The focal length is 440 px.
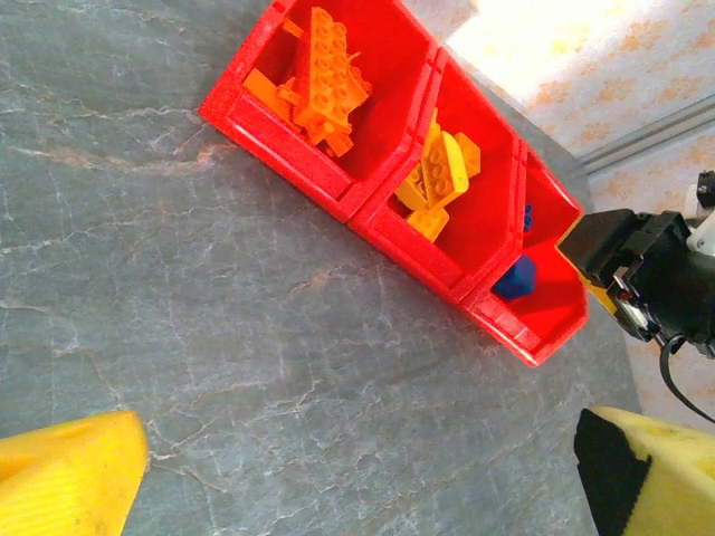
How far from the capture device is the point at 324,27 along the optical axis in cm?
30.7

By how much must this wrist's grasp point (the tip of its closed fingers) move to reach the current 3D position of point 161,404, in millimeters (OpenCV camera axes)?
(-100, 36, 134)

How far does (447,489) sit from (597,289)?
19.9 centimetres

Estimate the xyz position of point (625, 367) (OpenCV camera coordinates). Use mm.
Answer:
(391, 142, 624)

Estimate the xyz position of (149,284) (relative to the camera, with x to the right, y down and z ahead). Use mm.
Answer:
(-112, 8, 241)

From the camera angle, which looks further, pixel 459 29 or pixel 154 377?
pixel 459 29

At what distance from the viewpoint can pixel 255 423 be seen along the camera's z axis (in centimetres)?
25.6

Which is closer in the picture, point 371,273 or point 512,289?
point 371,273

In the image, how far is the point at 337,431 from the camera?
29.0cm

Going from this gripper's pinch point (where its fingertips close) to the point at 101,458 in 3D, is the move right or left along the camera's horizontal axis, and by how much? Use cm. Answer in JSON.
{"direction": "left", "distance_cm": 4.8}

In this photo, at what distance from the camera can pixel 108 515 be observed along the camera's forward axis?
0.275 feet

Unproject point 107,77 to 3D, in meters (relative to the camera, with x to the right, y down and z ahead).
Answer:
(-0.145, -0.114, 0.259)

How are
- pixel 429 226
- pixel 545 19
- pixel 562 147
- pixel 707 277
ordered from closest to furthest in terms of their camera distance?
1. pixel 707 277
2. pixel 429 226
3. pixel 545 19
4. pixel 562 147

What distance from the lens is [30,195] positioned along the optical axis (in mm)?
216

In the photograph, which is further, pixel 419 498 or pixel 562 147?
pixel 562 147

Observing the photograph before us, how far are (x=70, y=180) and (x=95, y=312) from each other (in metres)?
0.072

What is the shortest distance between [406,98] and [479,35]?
31.5 centimetres

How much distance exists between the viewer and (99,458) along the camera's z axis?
0.266ft

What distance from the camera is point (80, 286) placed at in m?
0.219

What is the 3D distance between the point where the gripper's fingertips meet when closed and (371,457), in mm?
228

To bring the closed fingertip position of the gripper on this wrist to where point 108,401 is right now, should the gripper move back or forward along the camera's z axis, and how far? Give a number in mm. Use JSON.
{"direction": "forward", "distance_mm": 119}

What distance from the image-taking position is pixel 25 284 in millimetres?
205

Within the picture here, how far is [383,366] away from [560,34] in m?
0.508

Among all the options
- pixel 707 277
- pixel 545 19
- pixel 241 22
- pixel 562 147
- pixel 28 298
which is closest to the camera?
pixel 28 298

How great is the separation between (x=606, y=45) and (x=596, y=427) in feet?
2.174

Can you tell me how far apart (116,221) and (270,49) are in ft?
0.534

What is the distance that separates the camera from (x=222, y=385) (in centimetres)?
25.0
